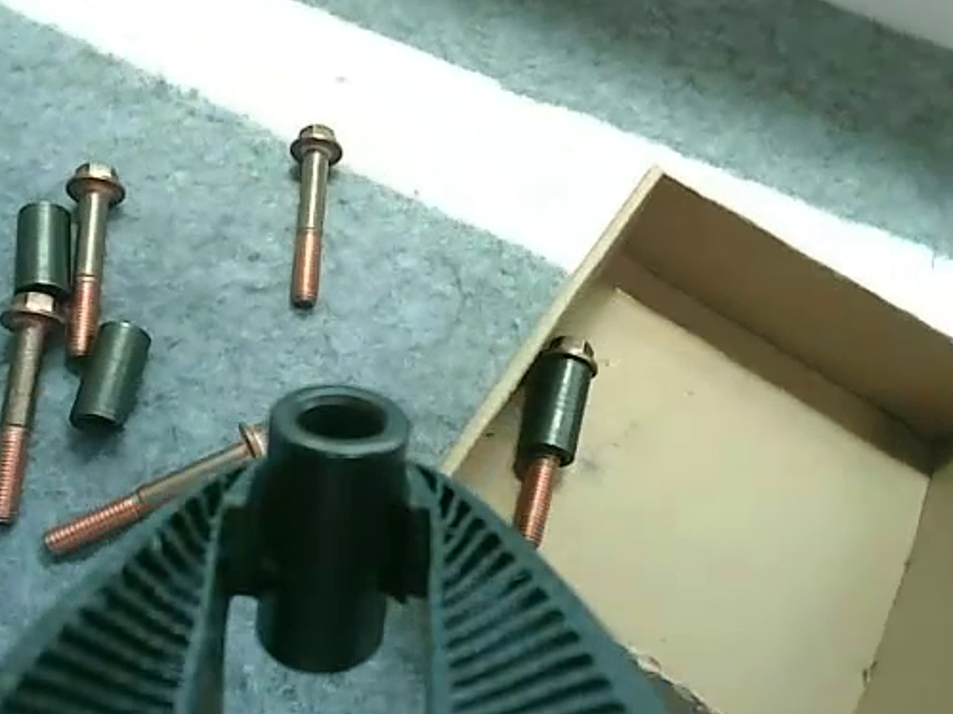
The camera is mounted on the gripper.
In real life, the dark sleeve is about 3.8 centimeters long.
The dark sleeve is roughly 2.1 centimeters across.
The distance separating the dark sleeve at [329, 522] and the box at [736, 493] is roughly 23.2 centimeters.
